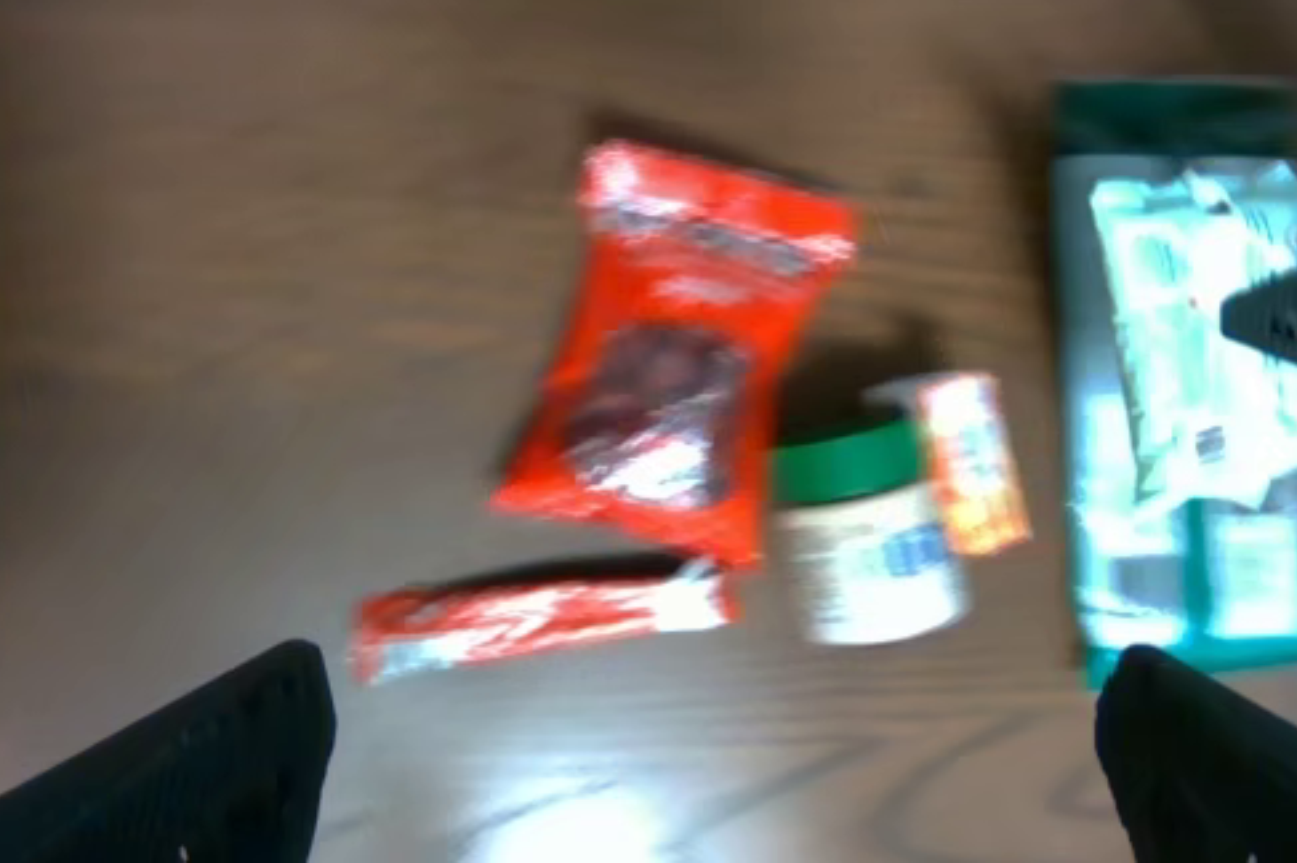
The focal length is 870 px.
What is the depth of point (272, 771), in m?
0.087
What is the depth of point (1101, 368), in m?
0.420
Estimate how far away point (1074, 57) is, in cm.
43.0
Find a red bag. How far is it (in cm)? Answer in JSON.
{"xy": [723, 246], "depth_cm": 35.5}
